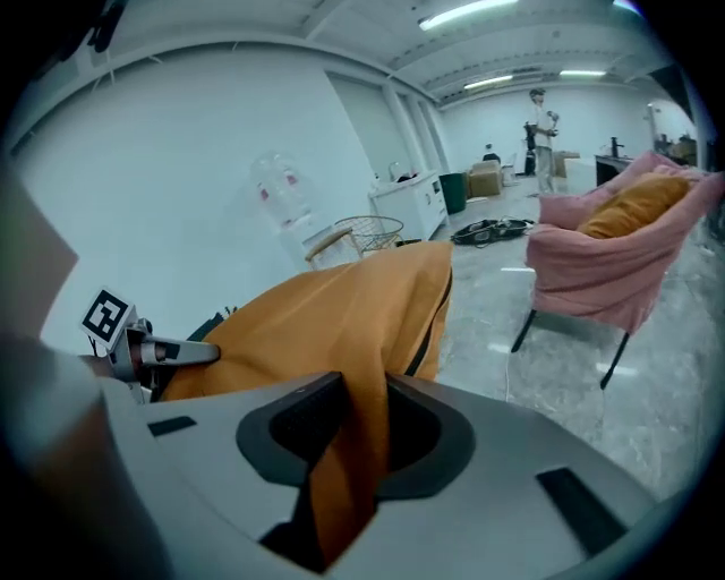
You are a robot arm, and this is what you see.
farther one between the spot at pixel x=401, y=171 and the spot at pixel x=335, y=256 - the spot at pixel x=401, y=171
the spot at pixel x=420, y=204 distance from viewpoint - 158.4 centimetres
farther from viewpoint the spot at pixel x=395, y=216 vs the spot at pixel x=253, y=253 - the spot at pixel x=395, y=216
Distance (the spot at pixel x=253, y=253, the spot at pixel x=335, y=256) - 56.9 centimetres
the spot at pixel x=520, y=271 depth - 101.5 centimetres
